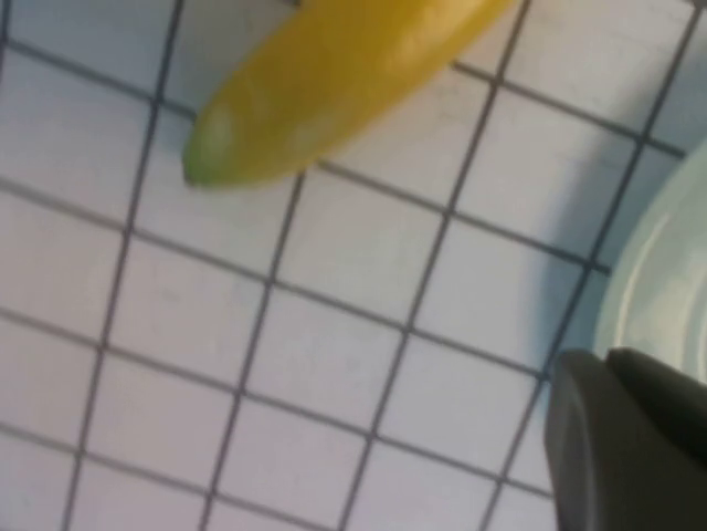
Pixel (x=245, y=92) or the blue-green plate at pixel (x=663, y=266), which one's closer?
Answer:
It's pixel (x=245, y=92).
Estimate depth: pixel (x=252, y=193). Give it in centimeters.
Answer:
About 21.4 centimeters from the camera.
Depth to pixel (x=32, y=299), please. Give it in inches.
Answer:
8.9 inches from the camera.
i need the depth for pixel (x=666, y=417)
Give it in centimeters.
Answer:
Pixel (x=666, y=417) sits about 9.5 centimeters away.
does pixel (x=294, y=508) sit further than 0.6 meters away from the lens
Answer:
no
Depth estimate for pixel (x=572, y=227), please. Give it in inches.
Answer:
8.3 inches, roughly.
